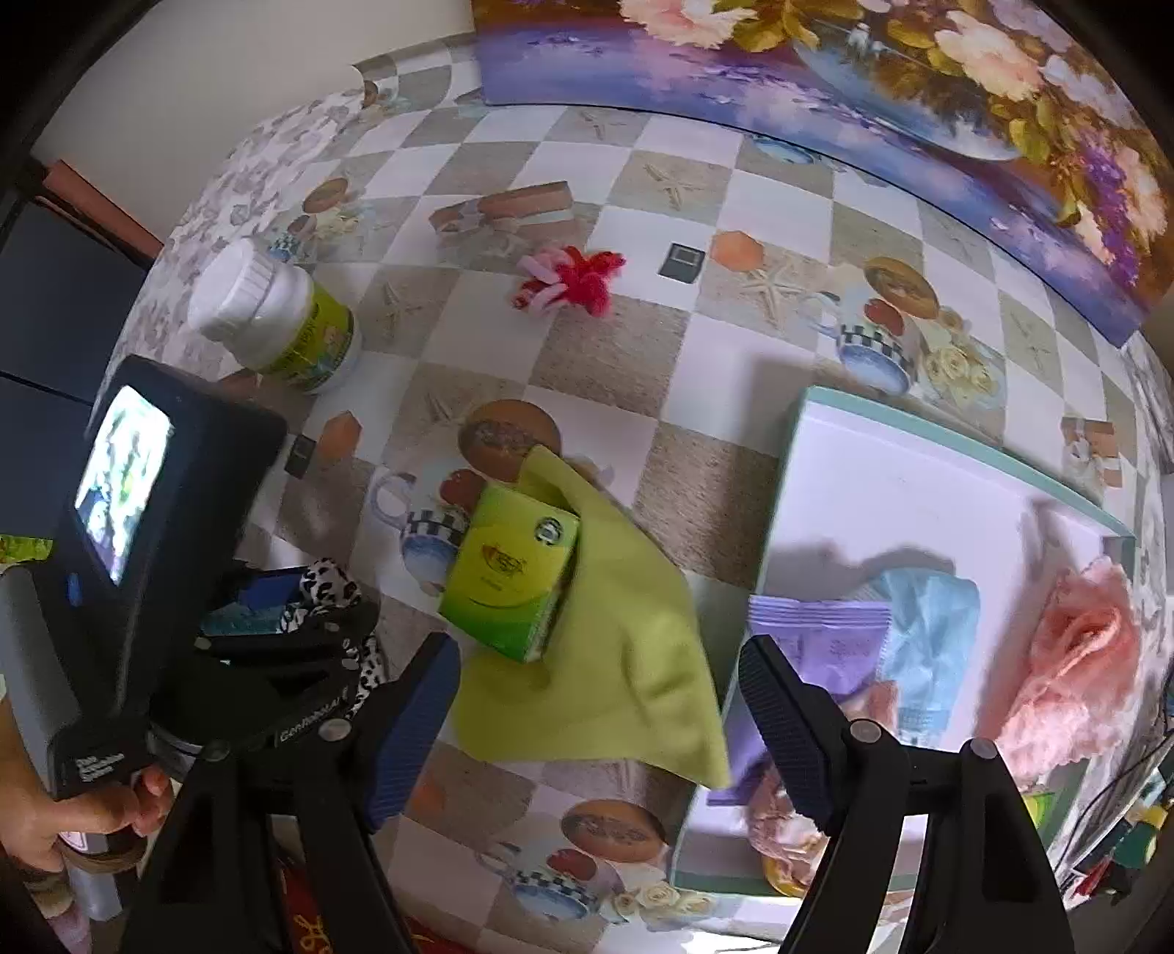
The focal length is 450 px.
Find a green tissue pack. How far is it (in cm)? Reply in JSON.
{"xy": [503, 588], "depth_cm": 17.7}
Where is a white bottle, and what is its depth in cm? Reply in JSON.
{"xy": [279, 323], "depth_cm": 16.2}
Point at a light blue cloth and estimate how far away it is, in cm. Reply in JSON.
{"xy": [935, 607], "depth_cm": 15.9}
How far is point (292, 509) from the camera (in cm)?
22.6
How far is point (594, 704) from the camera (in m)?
0.183
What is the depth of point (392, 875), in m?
0.194
